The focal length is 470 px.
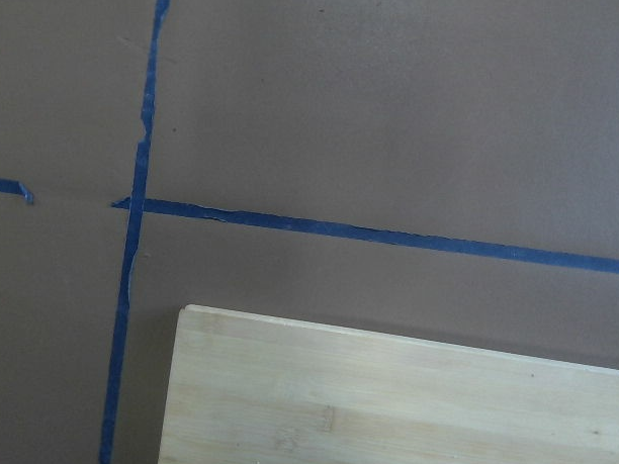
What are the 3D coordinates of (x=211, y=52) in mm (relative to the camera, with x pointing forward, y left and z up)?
(349, 73, 135)

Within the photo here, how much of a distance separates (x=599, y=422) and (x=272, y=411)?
0.23m

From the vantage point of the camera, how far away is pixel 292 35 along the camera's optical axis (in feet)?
1.14

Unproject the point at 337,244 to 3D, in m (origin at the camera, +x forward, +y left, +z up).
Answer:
(0.349, -0.021, -0.009)

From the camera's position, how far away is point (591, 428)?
333 mm

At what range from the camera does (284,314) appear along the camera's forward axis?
1.148 feet

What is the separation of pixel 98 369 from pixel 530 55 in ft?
1.31

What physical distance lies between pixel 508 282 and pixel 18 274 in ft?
1.21

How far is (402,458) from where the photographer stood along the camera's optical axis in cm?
33.6

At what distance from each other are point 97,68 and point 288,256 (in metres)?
0.20

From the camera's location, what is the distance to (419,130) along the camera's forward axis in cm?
34.6

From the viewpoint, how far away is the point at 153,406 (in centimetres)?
35.4

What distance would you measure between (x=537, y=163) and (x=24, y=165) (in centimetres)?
38.4

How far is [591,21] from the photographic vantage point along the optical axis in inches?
13.46

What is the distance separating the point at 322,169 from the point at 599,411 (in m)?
0.27

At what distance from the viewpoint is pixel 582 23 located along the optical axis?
342 millimetres

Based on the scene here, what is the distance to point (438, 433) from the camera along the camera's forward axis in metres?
0.34

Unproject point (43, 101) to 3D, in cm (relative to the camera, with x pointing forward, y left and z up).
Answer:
(35.3, 20.1, 9.9)
